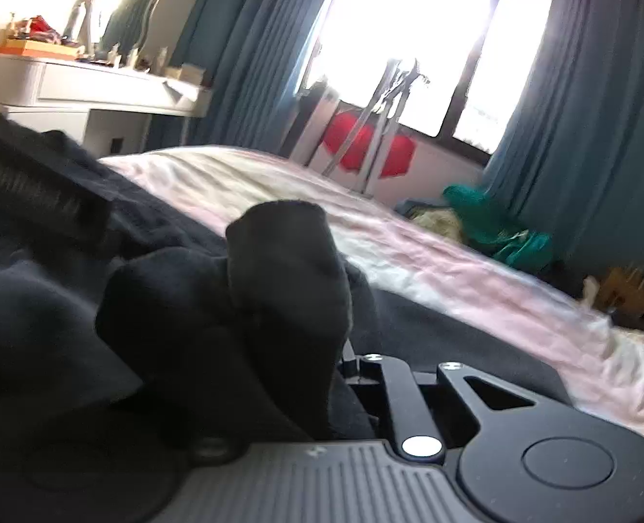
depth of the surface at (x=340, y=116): 4.9 feet
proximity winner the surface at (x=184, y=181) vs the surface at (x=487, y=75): The surface at (x=184, y=181)
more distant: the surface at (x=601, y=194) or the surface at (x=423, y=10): The surface at (x=423, y=10)
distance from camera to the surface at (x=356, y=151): 4.8 feet
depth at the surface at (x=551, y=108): 4.9 feet
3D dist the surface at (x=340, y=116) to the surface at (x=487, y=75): 3.4 feet
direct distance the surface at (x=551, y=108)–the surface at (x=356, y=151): 3.6 feet
